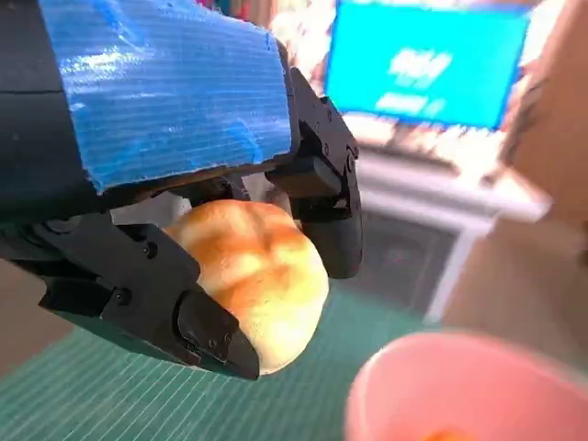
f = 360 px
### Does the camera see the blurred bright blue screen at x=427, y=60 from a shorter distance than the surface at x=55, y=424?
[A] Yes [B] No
B

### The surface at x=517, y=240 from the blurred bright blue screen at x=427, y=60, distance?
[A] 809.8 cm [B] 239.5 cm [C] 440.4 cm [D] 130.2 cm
B

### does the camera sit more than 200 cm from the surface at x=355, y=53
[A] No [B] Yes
A

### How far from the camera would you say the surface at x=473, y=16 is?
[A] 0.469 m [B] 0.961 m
B

